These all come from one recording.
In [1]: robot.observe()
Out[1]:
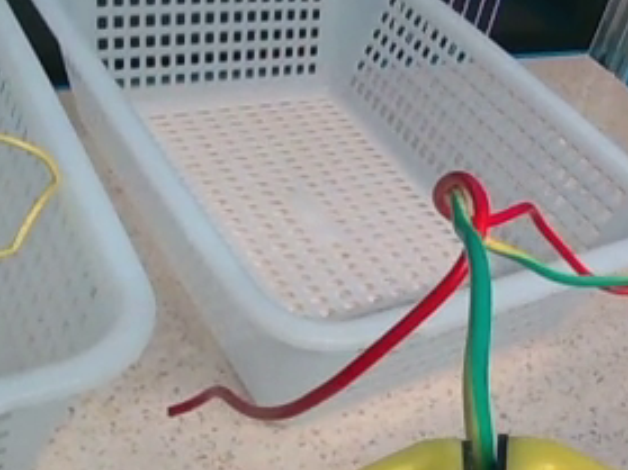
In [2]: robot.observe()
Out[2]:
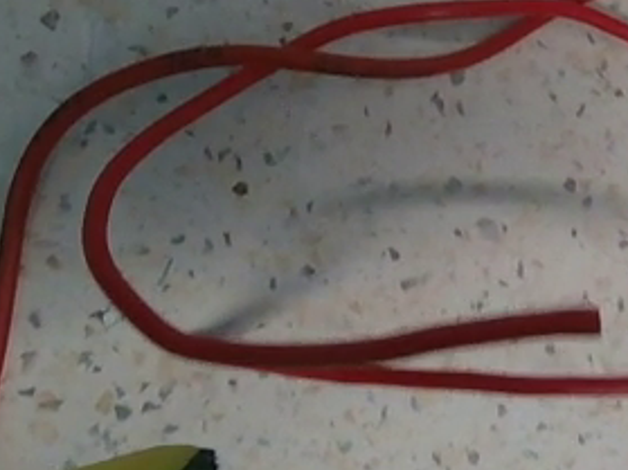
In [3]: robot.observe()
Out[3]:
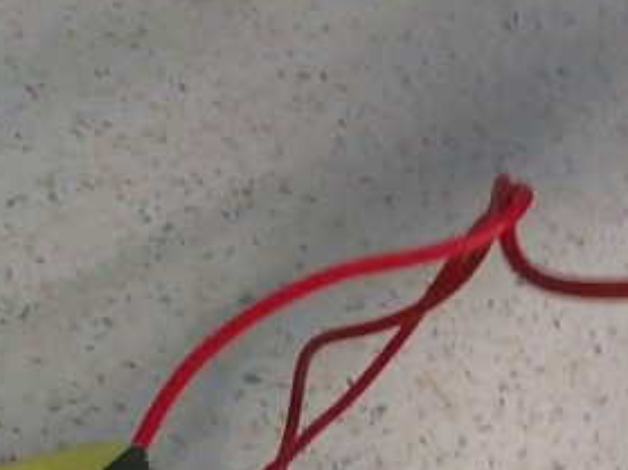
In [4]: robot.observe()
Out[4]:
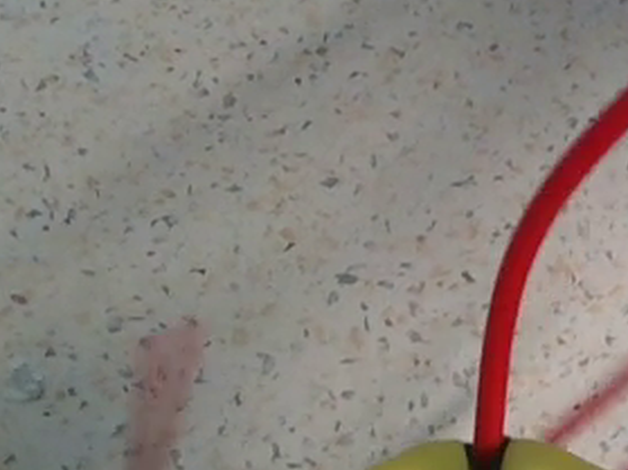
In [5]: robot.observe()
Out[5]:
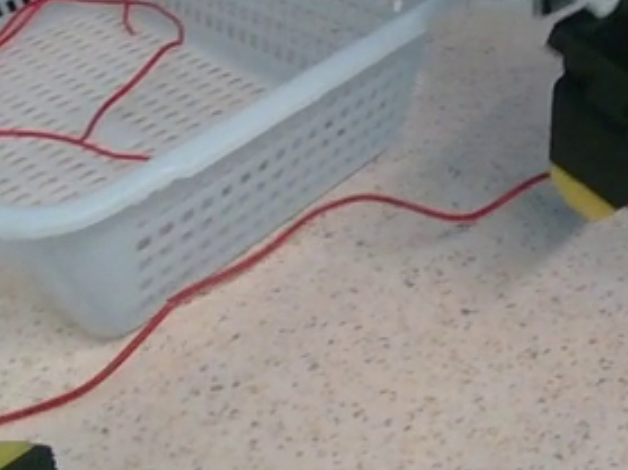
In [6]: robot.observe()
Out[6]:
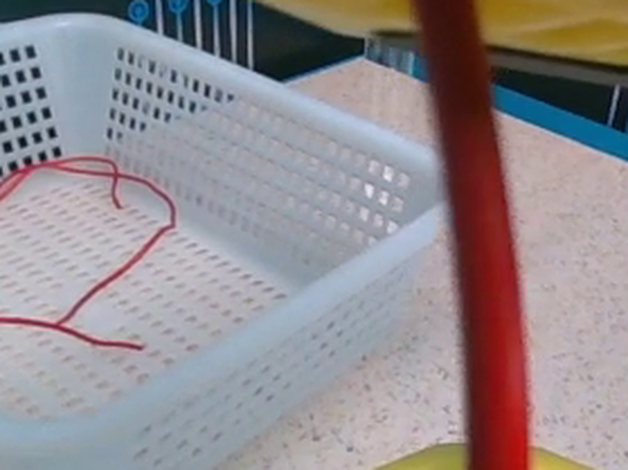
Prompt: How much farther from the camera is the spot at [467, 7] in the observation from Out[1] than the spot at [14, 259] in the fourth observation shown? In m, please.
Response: 0.557 metres.

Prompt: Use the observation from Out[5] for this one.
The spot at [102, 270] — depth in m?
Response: 0.347 metres.

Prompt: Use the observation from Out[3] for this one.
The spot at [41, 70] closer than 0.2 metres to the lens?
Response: Nope.

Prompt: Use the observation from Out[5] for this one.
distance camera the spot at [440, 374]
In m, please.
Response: 0.369 metres.

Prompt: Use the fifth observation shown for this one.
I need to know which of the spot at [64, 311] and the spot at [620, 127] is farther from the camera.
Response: The spot at [64, 311].

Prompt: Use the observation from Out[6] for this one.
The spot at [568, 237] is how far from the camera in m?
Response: 0.588 metres.

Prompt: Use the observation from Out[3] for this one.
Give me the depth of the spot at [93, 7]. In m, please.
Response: 0.337 metres.

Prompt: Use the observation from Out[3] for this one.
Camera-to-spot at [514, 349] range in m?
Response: 0.283 metres.

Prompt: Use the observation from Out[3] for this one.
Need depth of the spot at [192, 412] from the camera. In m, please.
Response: 0.260 metres.

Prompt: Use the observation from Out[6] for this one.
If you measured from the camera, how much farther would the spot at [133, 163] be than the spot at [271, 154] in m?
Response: 0.084 metres.

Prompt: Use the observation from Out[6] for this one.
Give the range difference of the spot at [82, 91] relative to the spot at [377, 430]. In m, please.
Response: 0.182 metres.

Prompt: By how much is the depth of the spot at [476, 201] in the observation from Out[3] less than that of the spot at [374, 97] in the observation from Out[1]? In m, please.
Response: 0.329 metres.

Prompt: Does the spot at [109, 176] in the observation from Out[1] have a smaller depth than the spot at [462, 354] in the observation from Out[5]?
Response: Nope.

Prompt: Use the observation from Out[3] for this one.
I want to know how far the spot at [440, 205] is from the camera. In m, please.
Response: 0.311 metres.

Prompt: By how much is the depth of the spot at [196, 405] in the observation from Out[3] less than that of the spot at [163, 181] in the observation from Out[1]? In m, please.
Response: 0.126 metres.

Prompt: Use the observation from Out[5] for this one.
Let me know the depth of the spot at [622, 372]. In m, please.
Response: 0.357 metres.

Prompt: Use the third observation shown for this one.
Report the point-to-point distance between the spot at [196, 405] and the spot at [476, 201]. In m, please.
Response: 0.121 metres.

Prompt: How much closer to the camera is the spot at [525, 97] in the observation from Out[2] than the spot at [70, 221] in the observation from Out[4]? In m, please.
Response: 0.070 metres.

